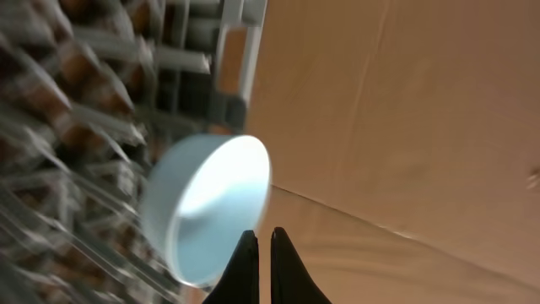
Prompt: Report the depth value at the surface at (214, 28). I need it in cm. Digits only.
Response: 26.3

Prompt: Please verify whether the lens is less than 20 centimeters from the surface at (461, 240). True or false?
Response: False

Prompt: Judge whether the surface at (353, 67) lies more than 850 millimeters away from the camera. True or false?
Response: False

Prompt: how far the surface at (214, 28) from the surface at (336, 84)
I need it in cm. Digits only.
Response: 18.1

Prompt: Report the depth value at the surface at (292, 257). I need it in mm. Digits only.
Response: 74

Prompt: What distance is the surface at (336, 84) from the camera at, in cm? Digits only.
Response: 36.9

